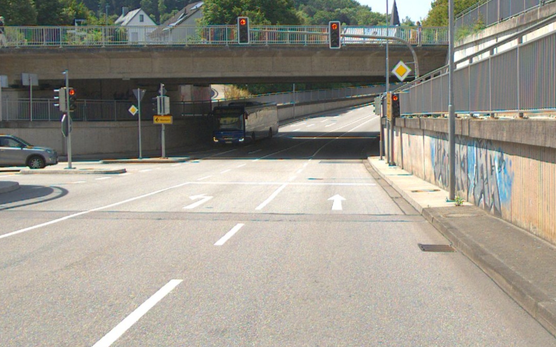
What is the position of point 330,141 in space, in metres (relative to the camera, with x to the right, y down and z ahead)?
(4.34, -2.48, 69.54)

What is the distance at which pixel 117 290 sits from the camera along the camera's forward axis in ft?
28.4

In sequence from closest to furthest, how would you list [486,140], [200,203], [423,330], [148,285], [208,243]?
1. [423,330]
2. [148,285]
3. [208,243]
4. [486,140]
5. [200,203]

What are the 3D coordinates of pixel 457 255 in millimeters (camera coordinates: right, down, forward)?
(2377, 1037, 10975)

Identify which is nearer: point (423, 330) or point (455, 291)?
point (423, 330)

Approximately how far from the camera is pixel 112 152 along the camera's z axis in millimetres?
54600

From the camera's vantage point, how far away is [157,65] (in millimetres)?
53185

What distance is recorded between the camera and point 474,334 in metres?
6.75

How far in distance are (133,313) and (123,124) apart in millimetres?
48587

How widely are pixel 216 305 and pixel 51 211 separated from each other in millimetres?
10553

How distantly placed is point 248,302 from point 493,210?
27.0ft

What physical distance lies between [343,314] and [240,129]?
57409 mm

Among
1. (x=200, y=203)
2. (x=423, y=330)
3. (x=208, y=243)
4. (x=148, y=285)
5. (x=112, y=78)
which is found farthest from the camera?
(x=112, y=78)

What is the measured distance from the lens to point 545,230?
1127 centimetres

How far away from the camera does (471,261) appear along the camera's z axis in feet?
34.6

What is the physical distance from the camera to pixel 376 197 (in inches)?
869

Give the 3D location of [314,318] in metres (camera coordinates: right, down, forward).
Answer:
(0.32, 1.18, 7.23)

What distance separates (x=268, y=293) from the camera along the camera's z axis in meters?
8.53

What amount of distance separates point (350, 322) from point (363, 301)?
896 millimetres

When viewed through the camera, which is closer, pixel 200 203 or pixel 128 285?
pixel 128 285

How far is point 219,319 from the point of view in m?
7.29

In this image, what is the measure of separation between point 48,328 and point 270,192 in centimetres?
1689

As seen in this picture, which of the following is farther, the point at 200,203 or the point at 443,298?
the point at 200,203
